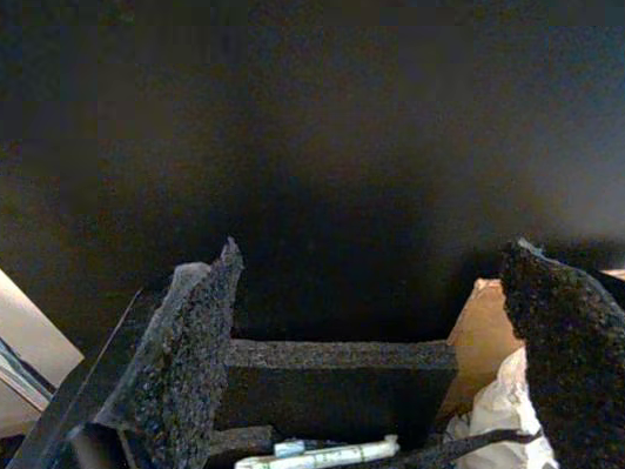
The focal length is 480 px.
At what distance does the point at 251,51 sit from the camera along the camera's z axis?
18.5 cm

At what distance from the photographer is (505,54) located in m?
0.193

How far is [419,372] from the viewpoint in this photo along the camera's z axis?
361 millimetres

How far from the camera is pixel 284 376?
35.9cm

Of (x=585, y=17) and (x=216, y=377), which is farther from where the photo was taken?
(x=585, y=17)

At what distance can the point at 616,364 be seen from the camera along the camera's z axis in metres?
0.070

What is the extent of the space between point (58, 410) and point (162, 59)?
15.1 centimetres

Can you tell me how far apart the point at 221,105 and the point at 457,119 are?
0.106 metres

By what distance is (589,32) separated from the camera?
19.0cm

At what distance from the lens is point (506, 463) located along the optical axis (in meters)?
0.346

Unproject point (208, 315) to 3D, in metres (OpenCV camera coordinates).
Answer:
(-0.020, 0.015, 0.091)

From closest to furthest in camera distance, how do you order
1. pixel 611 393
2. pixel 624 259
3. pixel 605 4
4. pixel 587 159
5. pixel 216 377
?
1. pixel 611 393
2. pixel 216 377
3. pixel 605 4
4. pixel 587 159
5. pixel 624 259

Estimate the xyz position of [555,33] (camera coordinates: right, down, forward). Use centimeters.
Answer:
(9.8, -8.1, 18.9)

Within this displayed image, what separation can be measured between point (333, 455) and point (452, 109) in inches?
13.74

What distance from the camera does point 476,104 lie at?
0.210 metres

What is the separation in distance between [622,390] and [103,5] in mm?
186

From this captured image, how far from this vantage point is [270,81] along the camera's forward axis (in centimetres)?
19.5

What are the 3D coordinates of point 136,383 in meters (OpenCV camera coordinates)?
(-0.024, 0.020, 0.066)

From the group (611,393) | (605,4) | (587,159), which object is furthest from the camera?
(587,159)

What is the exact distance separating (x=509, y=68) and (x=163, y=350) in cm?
18.7

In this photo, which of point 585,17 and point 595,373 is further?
point 585,17

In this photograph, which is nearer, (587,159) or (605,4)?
(605,4)

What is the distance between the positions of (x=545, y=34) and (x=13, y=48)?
0.678 feet
